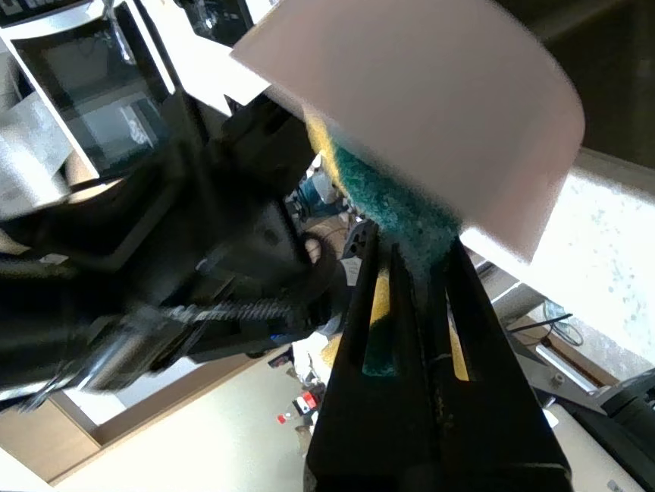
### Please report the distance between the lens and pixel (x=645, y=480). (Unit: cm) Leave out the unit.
36.7

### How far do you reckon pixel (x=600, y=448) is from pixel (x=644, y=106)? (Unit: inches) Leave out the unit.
11.2

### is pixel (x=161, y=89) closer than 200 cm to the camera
yes

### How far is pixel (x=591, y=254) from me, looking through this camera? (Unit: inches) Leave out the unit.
9.4

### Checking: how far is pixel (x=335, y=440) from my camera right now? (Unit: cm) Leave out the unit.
7.3

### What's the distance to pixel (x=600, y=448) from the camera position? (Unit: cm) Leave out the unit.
38.7

